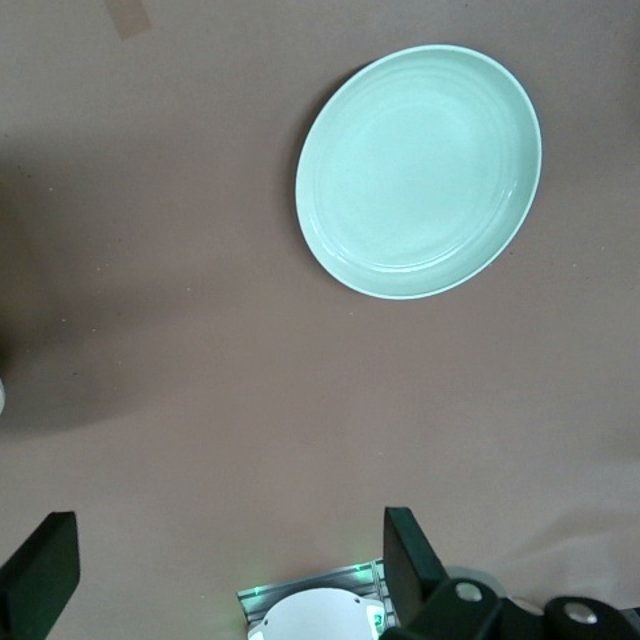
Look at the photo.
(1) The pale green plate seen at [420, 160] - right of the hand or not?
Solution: Yes.
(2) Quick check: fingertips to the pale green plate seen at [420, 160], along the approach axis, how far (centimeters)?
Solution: About 26.8 cm.
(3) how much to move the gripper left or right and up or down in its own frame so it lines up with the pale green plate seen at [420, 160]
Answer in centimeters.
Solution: Right: 13.4 cm and up: 17.2 cm.
